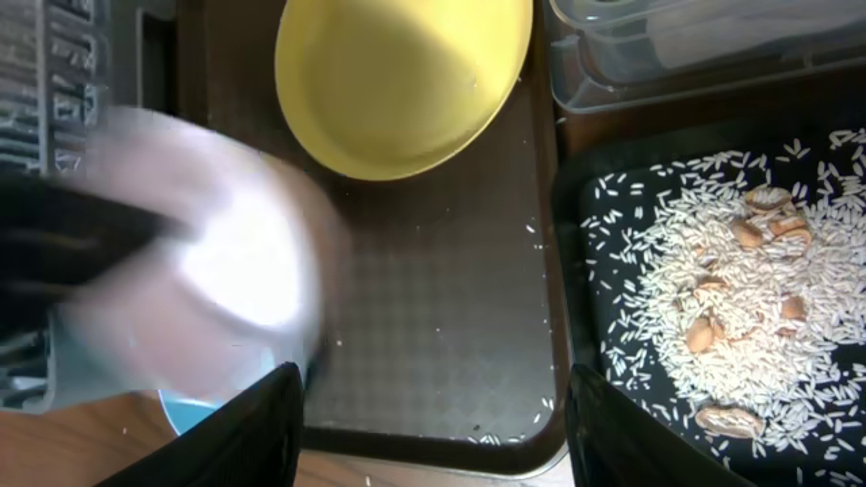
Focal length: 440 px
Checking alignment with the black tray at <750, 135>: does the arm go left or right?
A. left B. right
B. right
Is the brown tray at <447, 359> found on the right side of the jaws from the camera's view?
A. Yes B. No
A. Yes
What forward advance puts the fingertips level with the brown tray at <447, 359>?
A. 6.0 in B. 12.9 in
A. 6.0 in
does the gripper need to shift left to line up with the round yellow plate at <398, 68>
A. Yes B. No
A. Yes
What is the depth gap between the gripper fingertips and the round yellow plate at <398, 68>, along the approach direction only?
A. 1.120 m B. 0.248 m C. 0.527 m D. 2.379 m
B. 0.248 m
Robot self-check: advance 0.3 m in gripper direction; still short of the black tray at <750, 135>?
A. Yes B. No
B. No
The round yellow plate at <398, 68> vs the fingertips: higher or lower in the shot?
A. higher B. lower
A. higher
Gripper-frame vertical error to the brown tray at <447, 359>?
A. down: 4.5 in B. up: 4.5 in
A. down: 4.5 in
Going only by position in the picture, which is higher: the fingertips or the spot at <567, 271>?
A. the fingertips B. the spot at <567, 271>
B. the spot at <567, 271>
